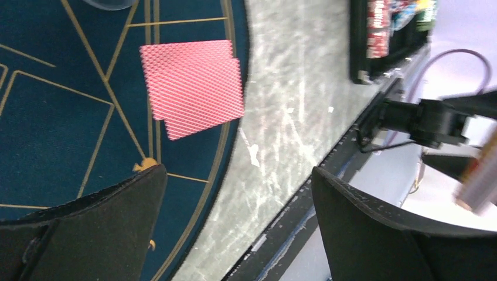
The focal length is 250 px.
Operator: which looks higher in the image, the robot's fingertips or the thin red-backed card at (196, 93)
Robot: In the image, the thin red-backed card at (196, 93) appears higher than the robot's fingertips.
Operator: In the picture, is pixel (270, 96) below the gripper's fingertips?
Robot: No.
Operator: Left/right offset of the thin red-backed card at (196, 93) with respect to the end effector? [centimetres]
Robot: Looks like 4.5 centimetres to the left.
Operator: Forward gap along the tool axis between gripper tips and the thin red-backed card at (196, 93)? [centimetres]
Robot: It's 10.7 centimetres.
